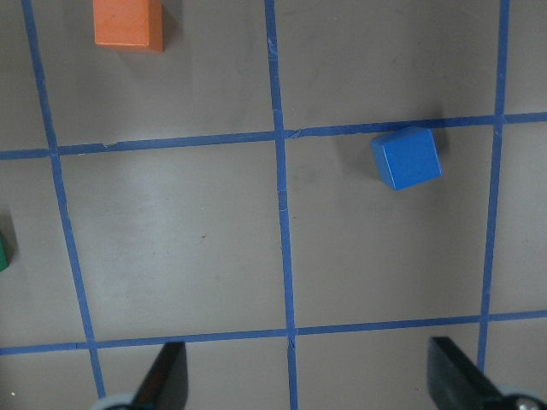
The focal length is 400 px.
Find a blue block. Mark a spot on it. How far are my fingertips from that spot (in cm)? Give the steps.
Where the fingertips would meet: pixel (305, 350), depth ≈ 16.0 cm
Blue block: pixel (405, 153), depth ≈ 38.4 cm
Ahead = object depth − fingertip depth = 38.4 − 16.0 = 22.4 cm
Right of the fingertips ≈ 11.3 cm
Down from the fingertips ≈ -10.8 cm
Straight-line distance = √(ahead² + right² + down²) = √(22.4² + 11.3² + (-10.8)²) = 27.3 cm
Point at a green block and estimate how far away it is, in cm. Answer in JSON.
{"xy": [2, 255], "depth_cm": 44.7}
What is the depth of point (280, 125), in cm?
42.5
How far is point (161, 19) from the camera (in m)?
0.40
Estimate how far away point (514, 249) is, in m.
0.46
